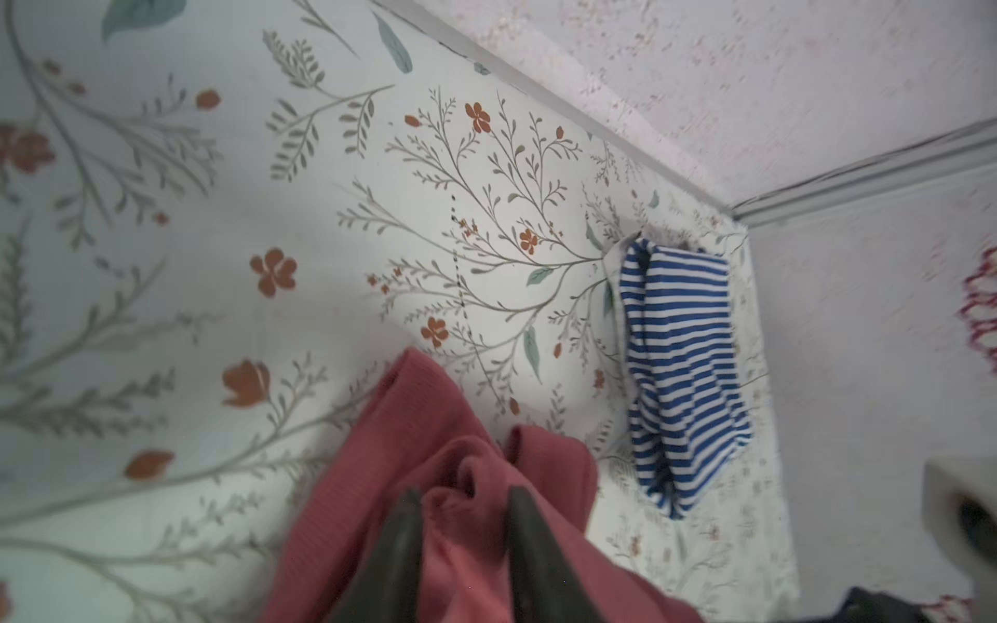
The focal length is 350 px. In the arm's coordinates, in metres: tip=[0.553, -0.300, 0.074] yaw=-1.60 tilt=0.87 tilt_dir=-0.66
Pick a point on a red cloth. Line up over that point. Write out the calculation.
Red cloth: at (420, 442)
Where the gripper would land: (399, 475)
Gap right in the picture ≈ 0.008 m
Gap up in the picture ≈ 0.010 m
Picture right, in the arm's axes = (cos(yaw), sin(yaw)) = (cos(-1.60), sin(-1.60)) = (-0.029, -1.000)
Picture up, in the arm's axes = (-sin(yaw), cos(yaw)) = (1.000, -0.029)
Move = gap right * picture right + gap up * picture up = 0.008 * (-0.029, -1.000) + 0.010 * (1.000, -0.029) = (0.010, -0.008) m
Goal = tip + move = (0.553, -0.300) + (0.010, -0.008) = (0.563, -0.308) m
Length of the move = sqrt(0.010^2 + (-0.008)^2) = 0.013 m
Lined up to begin with (within 0.02 m)? 0.013 < 0.02, so yes
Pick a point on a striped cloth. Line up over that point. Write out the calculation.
Striped cloth: at (690, 427)
Where the gripper would land: (399, 475)
Gap right in the picture ≈ 0.226 m
Gap up in the picture ≈ 0.002 m
Picture right, in the arm's axes = (cos(yaw), sin(yaw)) = (cos(-1.60), sin(-1.60)) = (-0.029, -1.000)
Picture up, in the arm's axes = (-sin(yaw), cos(yaw)) = (1.000, -0.029)
Move = gap right * picture right + gap up * picture up = 0.226 * (-0.029, -1.000) + 0.002 * (1.000, -0.029) = (-0.005, -0.226) m
Goal = tip + move = (0.553, -0.300) + (-0.005, -0.226) = (0.548, -0.526) m
Length of the move = sqrt((-0.005)^2 + (-0.226)^2) = 0.226 m
Lined up to begin with (within 0.02 m)? 0.226 >= 0.02, so no
